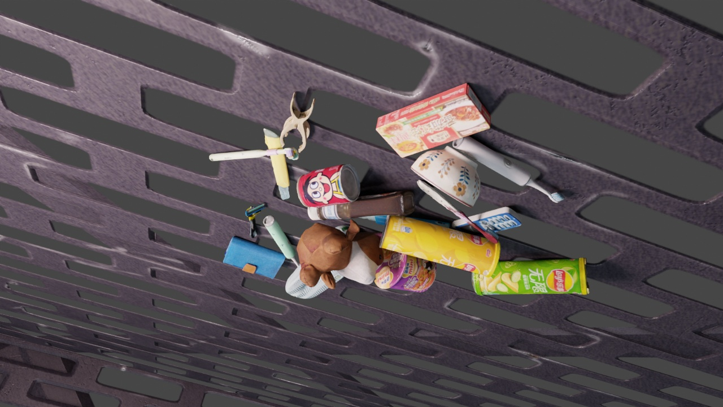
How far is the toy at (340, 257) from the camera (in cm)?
98.4
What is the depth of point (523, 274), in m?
1.005
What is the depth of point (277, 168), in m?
0.915
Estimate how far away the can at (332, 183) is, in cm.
90.4
